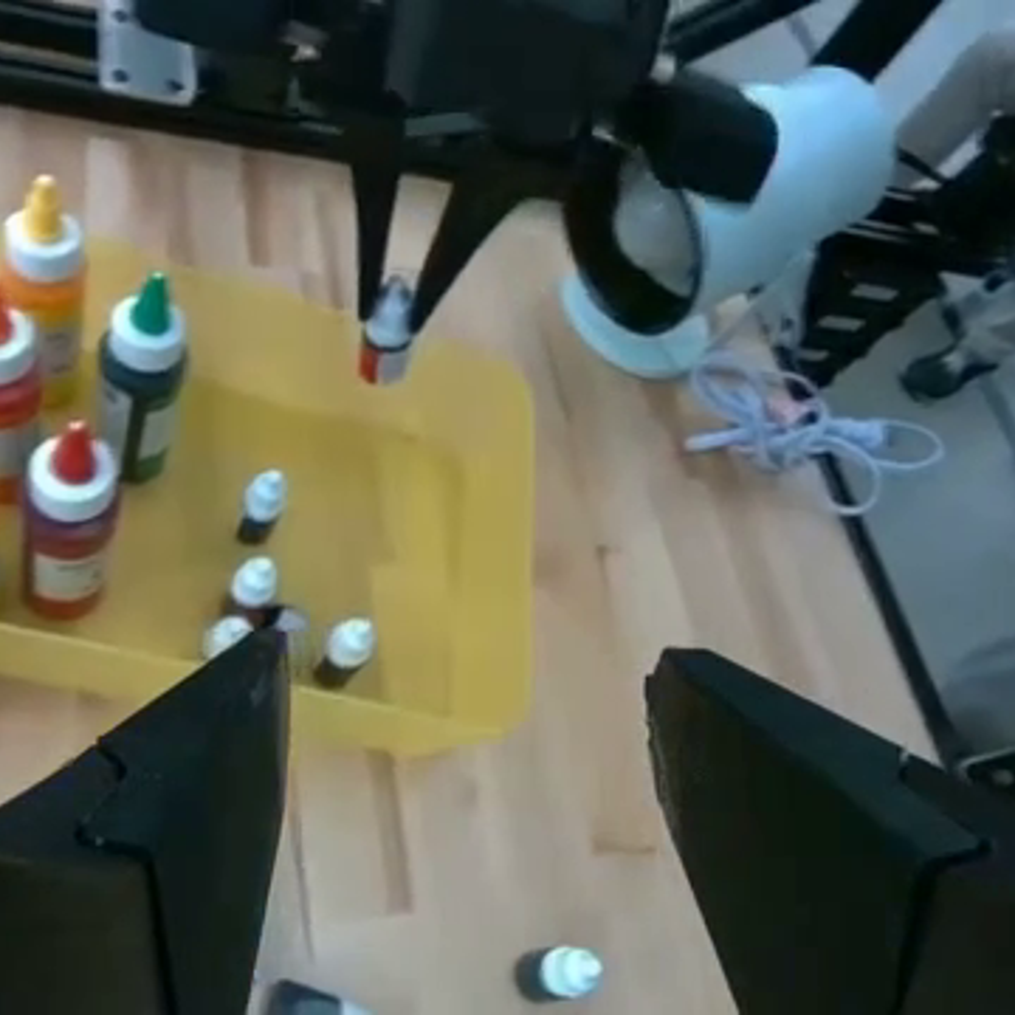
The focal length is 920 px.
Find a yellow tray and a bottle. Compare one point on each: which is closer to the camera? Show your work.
Yellow tray: pixel (398, 548), depth ~ 45.0 cm
Bottle: pixel (148, 336), depth ~ 34.3 cm
Comparison: 34.3 < 45.0
Closer to the camera: bottle
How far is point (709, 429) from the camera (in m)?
0.566
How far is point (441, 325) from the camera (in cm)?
53.4
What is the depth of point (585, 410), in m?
0.540
